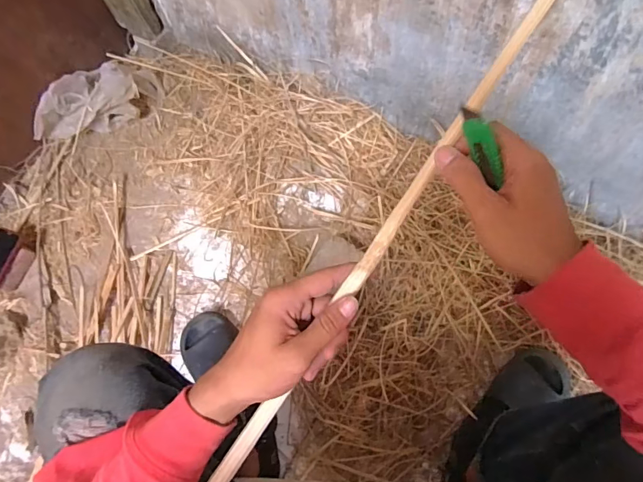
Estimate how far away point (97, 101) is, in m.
0.975
